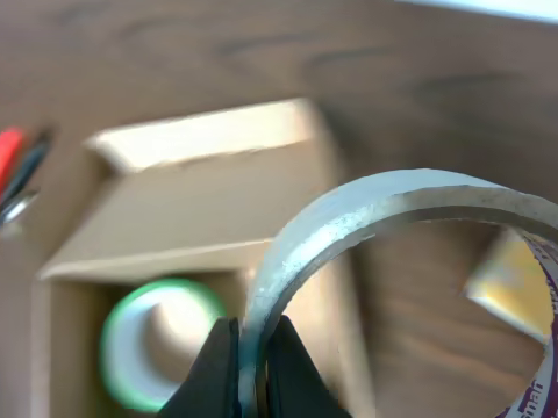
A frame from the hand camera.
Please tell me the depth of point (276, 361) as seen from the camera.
It's roughly 69 mm from the lens.
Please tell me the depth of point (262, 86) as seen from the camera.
It's roughly 372 mm from the lens.
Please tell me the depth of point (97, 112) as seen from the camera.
It's roughly 374 mm from the lens.
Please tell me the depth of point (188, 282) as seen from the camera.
It's roughly 307 mm from the lens.
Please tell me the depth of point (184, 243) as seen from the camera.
It's roughly 239 mm from the lens.
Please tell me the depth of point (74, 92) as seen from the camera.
It's roughly 381 mm from the lens.
